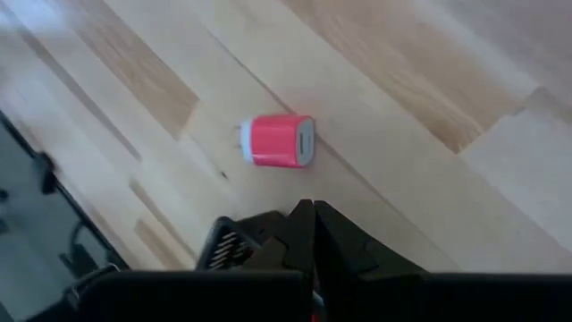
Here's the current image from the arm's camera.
checking depth order, the spot at pixel (492, 20) or the spot at pixel (138, 225) nearer the camera? Tell me briefly. -> The spot at pixel (492, 20) is nearer.
Need depth of the spot at pixel (250, 47) from the camera. Tell me briefly. -> Roughly 18.2 cm from the viewpoint.
please estimate depth for the spot at pixel (95, 173)
Tell me briefly. -> It's about 30.2 cm away.
Check if the spot at pixel (521, 256) is closer to camera than the spot at pixel (135, 249). (Y/N) -> Y
depth of the spot at pixel (358, 184)
Tell me briefly. -> The depth is 17.3 cm.
